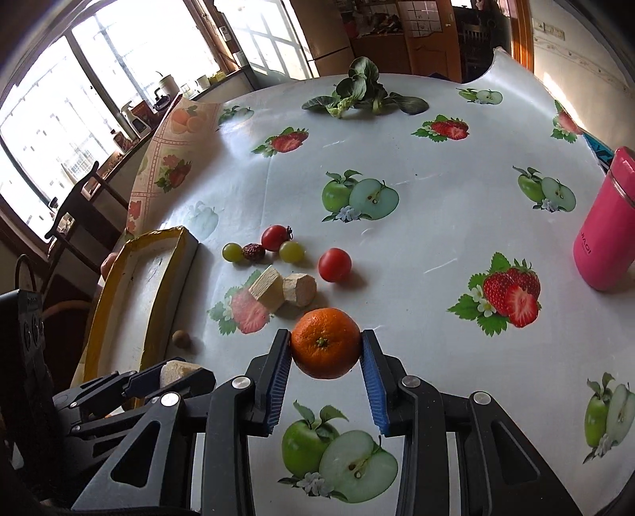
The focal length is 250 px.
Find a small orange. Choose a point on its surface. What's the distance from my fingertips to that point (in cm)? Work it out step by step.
Where the fingertips would meet: pixel (326, 340), depth ≈ 12.9 cm
Small orange: pixel (325, 339), depth ≈ 10.6 cm
Ahead = object depth − fingertip depth = 10.6 − 12.9 = -2.3 cm
Right of the fingertips ≈ -0.1 cm
Down from the fingertips ≈ -0.7 cm
Distance = √(ahead² + right² + down²) = √((-2.3)² + (-0.1)² + (-0.7)²) = 2.4 cm
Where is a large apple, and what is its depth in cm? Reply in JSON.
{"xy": [360, 470], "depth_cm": 13.3}
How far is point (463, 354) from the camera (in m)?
0.157
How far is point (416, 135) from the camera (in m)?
0.295
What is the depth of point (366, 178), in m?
0.281
